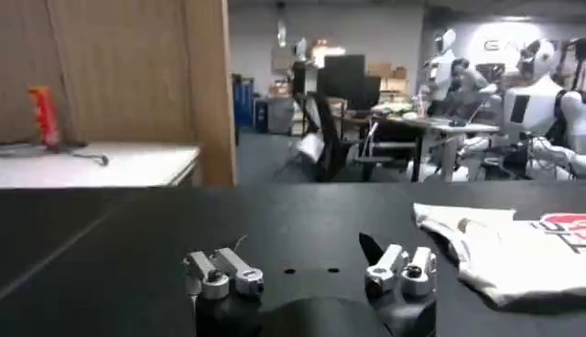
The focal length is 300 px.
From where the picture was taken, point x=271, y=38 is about 6.789 m away.
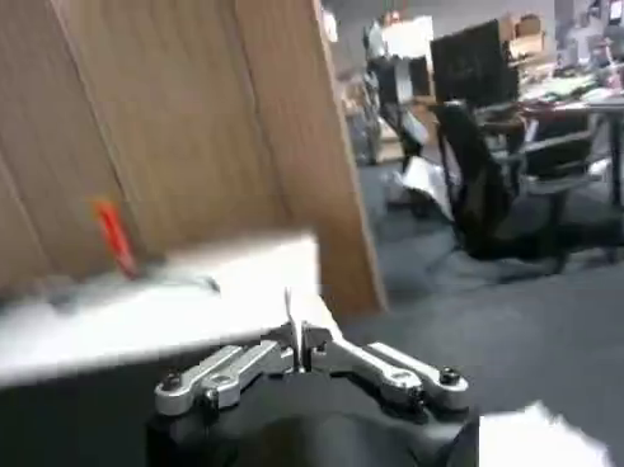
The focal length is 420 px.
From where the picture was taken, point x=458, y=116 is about 1.587 m away.
